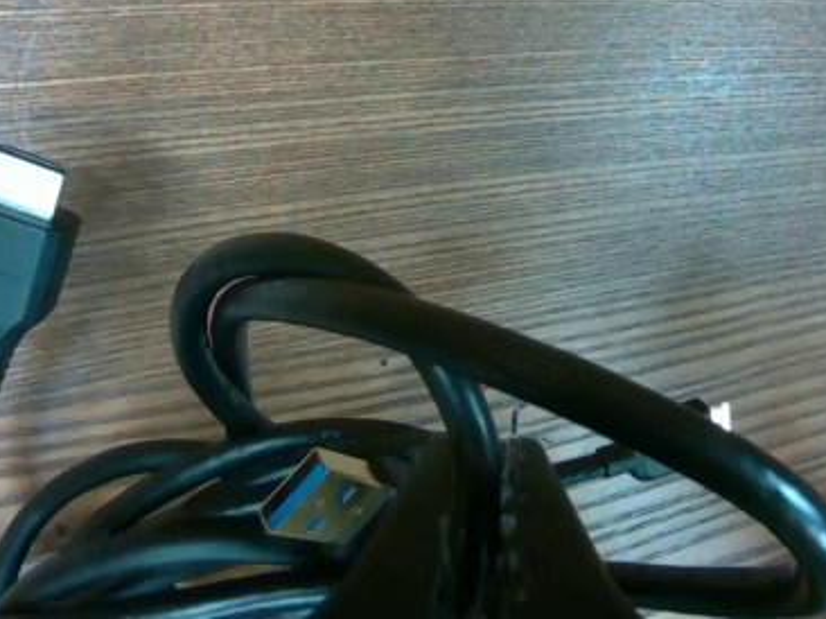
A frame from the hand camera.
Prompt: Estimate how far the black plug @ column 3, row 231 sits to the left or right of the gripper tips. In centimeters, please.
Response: Left: 8.0 cm

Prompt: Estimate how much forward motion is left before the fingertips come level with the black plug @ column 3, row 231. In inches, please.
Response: 1.5 in

